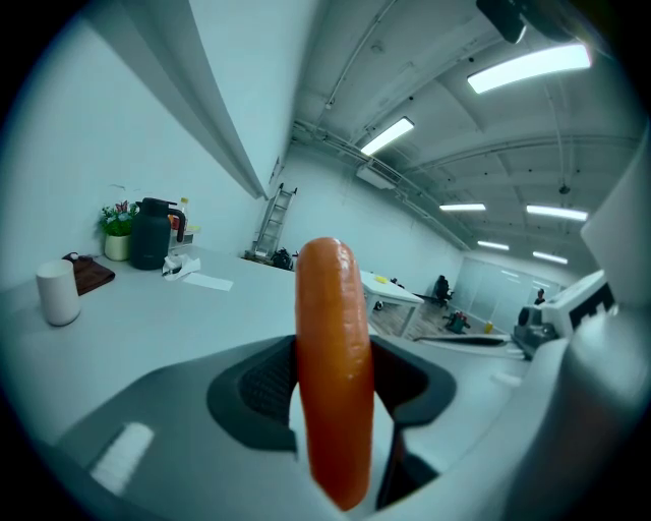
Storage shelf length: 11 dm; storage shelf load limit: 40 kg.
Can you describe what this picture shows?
A gripper holds an orange, sausage-shaped object above a white table in a large room with white walls and ceiling lights.
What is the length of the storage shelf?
11 dm.
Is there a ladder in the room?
Yes, a ladder is leaning near the far wall.
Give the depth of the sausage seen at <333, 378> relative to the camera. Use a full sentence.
As far as I can tell, the sausage seen at <333, 378> is 0.07 metres from the camera.
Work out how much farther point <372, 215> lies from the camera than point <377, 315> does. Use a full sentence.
Along the optical axis, point <372, 215> is offset behind point <377, 315> by 1.46 metres.
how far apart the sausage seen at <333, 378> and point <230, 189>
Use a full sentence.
As the crow flies, the sausage seen at <333, 378> to point <230, 189> is 1.69 metres.
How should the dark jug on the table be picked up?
By its handle, keeping it upright.
